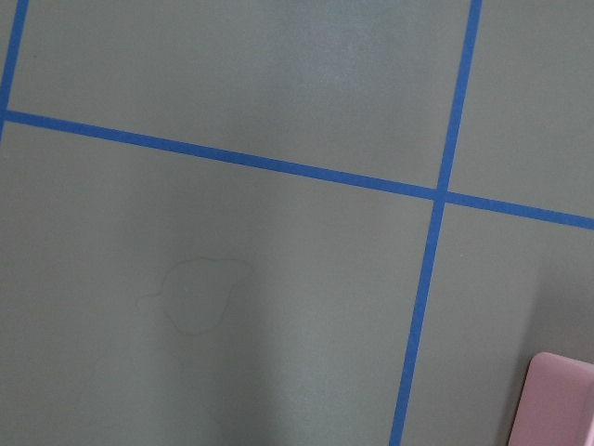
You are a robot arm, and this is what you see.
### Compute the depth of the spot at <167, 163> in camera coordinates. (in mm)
379 millimeters

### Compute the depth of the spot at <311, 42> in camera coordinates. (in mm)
381 millimeters

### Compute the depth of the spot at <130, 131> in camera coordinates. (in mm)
380 millimeters

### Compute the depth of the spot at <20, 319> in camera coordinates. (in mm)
377 millimeters

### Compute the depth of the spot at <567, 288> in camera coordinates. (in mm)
379 millimeters

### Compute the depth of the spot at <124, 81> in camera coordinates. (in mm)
380 millimeters

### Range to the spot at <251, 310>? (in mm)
379 millimeters

